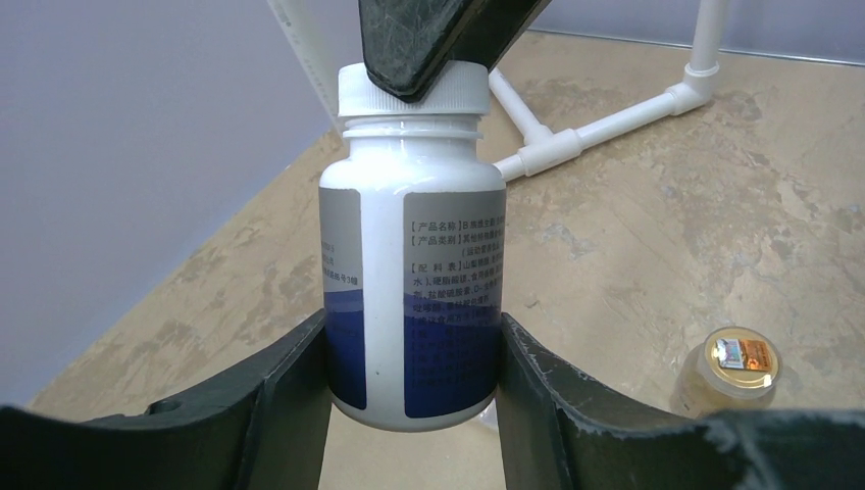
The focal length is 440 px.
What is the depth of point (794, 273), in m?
0.37
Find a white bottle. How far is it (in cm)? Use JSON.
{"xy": [409, 194], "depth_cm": 9.9}
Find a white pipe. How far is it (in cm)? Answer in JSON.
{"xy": [301, 31], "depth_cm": 33.9}
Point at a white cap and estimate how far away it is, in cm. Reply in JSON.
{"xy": [458, 96], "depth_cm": 10.2}
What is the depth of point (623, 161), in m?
0.49
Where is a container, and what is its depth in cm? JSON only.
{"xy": [730, 368], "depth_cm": 25.2}
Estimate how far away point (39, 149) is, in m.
0.47
